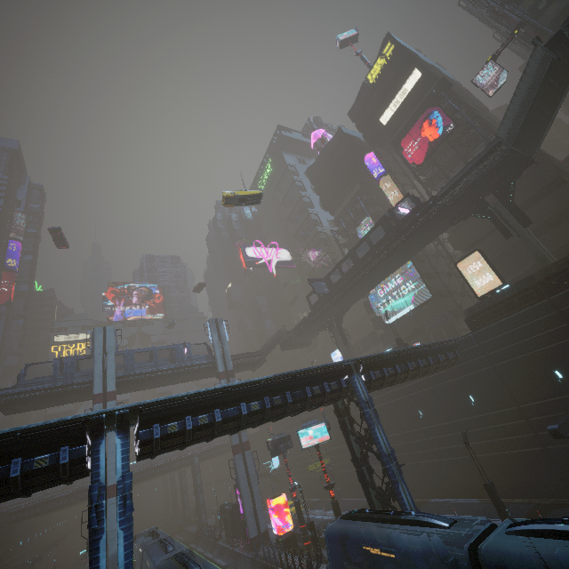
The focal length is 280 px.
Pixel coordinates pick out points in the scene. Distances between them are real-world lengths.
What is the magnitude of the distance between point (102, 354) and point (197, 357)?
1129 cm

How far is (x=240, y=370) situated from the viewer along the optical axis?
45.0 m

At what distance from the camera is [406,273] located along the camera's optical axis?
41281 mm

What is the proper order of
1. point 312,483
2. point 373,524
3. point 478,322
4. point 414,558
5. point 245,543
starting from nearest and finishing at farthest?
point 414,558, point 478,322, point 373,524, point 245,543, point 312,483

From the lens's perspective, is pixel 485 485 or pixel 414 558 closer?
pixel 414 558

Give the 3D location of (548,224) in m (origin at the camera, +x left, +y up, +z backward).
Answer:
(-27.08, 6.14, -29.12)

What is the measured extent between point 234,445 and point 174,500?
57.1m

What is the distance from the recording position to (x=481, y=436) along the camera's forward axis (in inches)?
936

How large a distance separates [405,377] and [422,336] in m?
20.8

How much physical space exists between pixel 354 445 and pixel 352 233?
3849 cm

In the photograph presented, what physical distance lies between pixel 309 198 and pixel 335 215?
18.8 metres

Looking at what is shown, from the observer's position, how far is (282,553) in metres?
24.0

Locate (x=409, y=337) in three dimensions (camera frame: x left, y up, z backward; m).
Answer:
(-18.82, -7.97, -42.88)

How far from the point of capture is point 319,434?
77.1 feet

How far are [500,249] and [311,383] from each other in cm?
2853

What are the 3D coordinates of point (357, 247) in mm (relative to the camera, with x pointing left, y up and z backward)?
(-9362, 4709, -36312)

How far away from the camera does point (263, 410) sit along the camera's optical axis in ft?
49.1

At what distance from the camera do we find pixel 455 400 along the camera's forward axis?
1013 inches

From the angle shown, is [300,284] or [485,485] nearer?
[485,485]

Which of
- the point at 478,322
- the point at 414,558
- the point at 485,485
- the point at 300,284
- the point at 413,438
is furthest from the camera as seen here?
the point at 300,284

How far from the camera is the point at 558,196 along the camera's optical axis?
27.5m

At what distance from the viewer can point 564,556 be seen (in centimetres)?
785

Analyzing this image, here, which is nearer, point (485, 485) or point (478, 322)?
point (485, 485)
